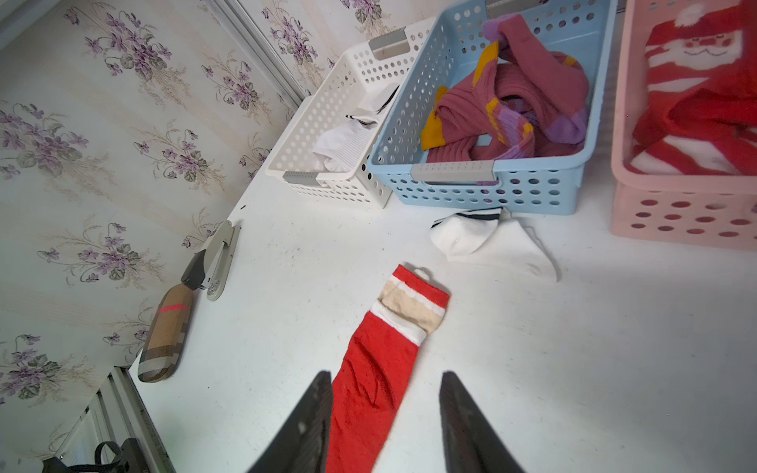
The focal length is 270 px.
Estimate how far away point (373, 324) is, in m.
0.291
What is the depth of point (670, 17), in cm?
28.9
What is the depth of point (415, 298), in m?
0.279
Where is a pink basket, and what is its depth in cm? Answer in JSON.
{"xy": [679, 209], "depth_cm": 17.3}
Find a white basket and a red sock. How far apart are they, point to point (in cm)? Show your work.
White basket: pixel (361, 74), depth ≈ 54.6 cm
Red sock: pixel (406, 314), depth ≈ 28.2 cm
Offset in the image plane ≈ 39.2 cm
Depth offset = 54.6 - 28.2 = 26.4 cm
Total distance = √(offset in the image plane² + depth offset²) = √(39.2² + 26.4²) = 47.3 cm
